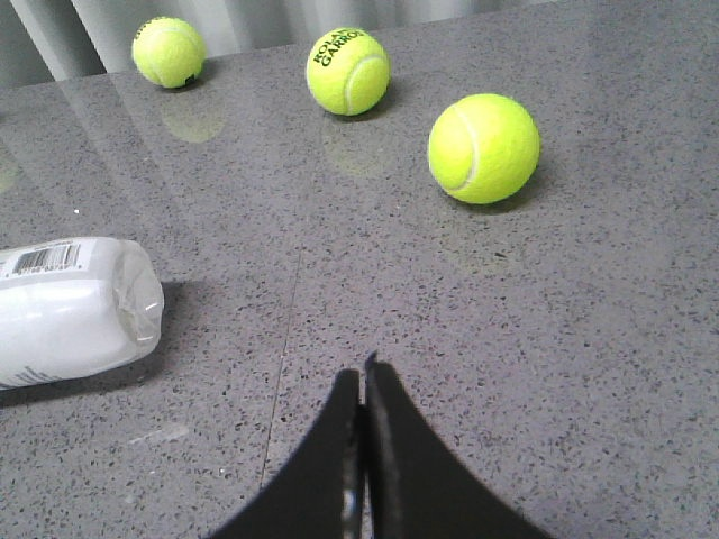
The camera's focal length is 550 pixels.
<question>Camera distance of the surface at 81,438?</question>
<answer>~11.1 inches</answer>
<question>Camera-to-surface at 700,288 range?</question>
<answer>~11.2 inches</answer>
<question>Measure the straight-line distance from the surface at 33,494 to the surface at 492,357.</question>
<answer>~9.0 inches</answer>
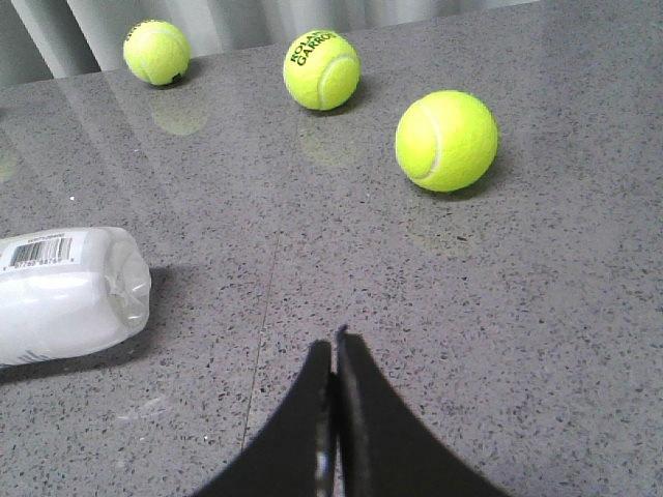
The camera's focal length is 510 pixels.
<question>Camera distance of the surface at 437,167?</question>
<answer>~12.9 inches</answer>
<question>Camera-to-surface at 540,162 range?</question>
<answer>~14.4 inches</answer>
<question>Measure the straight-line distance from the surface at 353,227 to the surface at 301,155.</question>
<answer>~4.1 inches</answer>
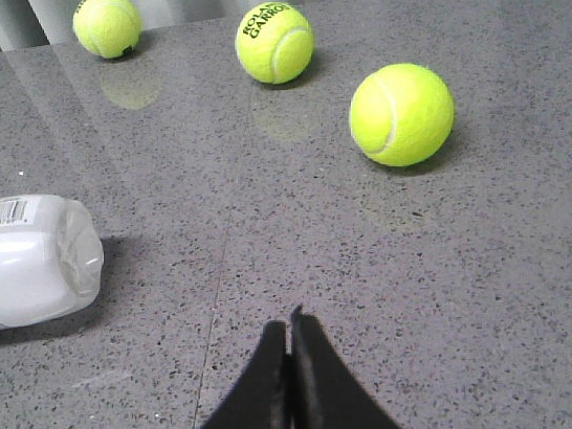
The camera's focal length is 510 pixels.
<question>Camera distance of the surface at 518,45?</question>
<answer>~17.7 inches</answer>
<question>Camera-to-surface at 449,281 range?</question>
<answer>~11.2 inches</answer>
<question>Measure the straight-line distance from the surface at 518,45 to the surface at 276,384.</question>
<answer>~17.8 inches</answer>
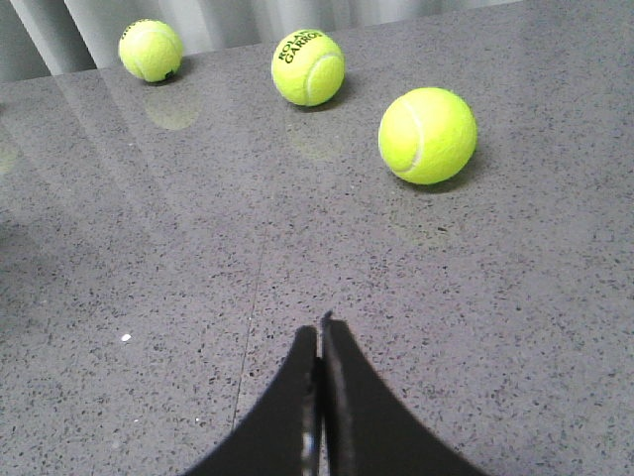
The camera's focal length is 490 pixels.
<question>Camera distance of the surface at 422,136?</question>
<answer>~12.6 inches</answer>
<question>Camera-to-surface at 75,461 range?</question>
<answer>~9.9 inches</answer>
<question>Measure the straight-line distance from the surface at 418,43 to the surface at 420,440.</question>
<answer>~20.6 inches</answer>
